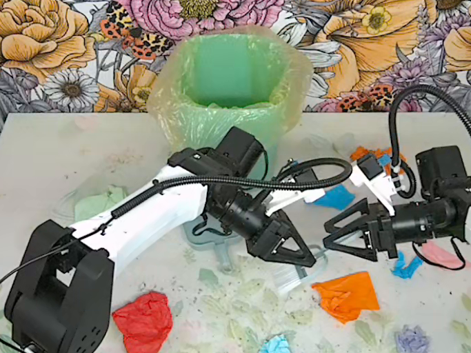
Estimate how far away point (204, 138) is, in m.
0.876
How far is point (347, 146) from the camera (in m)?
1.188
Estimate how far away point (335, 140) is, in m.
1.188
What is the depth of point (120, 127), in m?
1.228
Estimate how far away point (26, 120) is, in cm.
123.0
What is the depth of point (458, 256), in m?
0.755
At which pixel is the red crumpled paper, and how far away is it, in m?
(145, 322), 0.887 m
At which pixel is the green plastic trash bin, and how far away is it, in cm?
(257, 83), 109.2 cm
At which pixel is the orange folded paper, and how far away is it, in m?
(345, 298), 0.913 m
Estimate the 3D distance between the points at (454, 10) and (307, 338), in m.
0.715
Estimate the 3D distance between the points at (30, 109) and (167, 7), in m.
0.440
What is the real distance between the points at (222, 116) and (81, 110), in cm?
51.1
